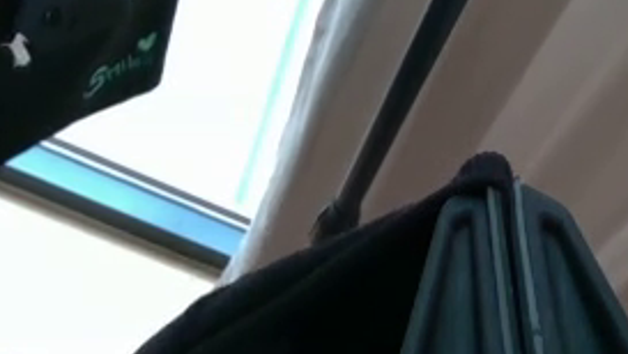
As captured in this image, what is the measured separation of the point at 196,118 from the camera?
1.484 m

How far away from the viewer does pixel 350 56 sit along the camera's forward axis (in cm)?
70.7

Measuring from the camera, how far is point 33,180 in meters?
1.365

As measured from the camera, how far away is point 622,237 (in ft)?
2.627

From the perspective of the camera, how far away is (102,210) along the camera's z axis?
1.372 metres

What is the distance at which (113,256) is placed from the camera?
1337mm

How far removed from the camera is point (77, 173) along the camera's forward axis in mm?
1383

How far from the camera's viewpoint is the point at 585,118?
2.317ft

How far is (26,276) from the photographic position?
1.274 m
